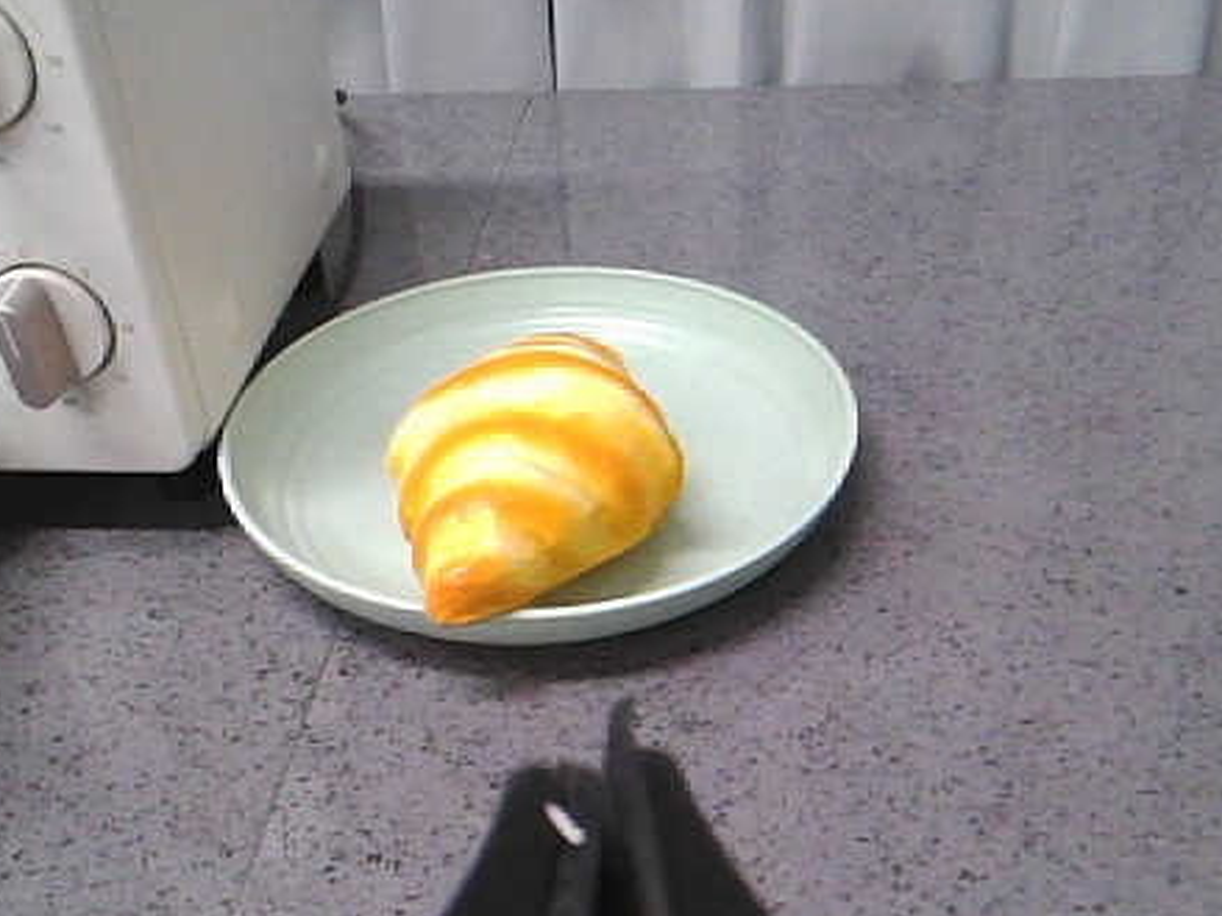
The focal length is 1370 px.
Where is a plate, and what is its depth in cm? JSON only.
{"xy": [755, 399], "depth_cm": 45.3}
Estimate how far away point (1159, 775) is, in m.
0.330
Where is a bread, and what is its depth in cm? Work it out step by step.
Position in the image: (533, 460)
Opposite edges: (407, 533), (649, 401)
Size in the image = √((649 - 407)² + (533 - 401)²) = 276 px
Real size ≈ 7.6 cm
Distance = focal length · real size / size in the image = 1370 · 7.6 / 276 = 37.7 cm
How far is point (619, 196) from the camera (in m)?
0.621
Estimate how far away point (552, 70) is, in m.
0.731
